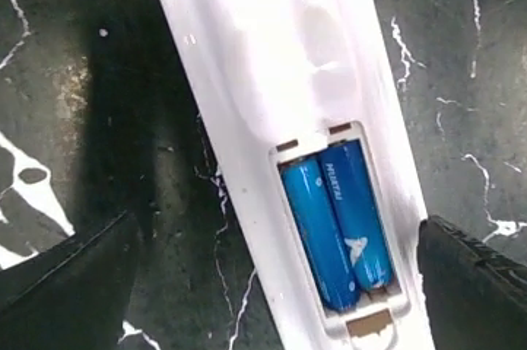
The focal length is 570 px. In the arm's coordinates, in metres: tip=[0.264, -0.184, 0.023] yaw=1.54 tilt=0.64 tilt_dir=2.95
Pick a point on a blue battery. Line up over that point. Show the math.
Blue battery: at (304, 184)
Where the gripper would land: (275, 226)
Gap right in the picture: about 0.007 m
Gap up in the picture: about 0.012 m
Picture right, in the arm's axes = (cos(yaw), sin(yaw)) = (cos(1.54), sin(1.54)) = (0.031, 1.000)
Picture up, in the arm's axes = (-sin(yaw), cos(yaw)) = (-1.000, 0.031)
Move = gap right * picture right + gap up * picture up = 0.007 * (0.031, 1.000) + 0.012 * (-1.000, 0.031) = (-0.012, 0.007) m
New position = tip + move = (0.264, -0.184) + (-0.012, 0.007) = (0.252, -0.177) m
Distance to move = sqrt((-0.012)^2 + 0.007^2) = 0.014 m
Lined up before the move (within 0.02 m)? 0.014 < 0.02, so yes
